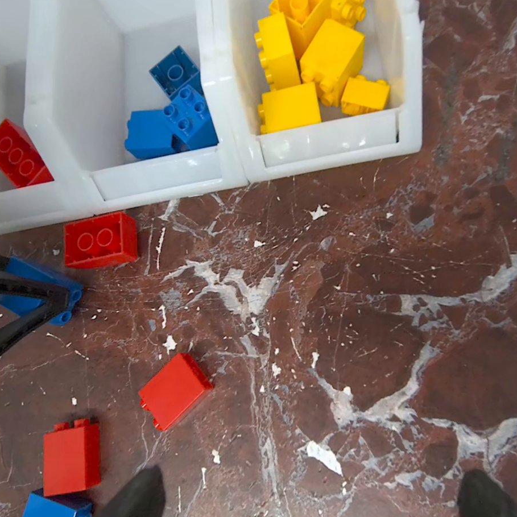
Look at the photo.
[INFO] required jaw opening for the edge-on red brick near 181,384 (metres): 0.042
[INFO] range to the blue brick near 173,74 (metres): 0.307
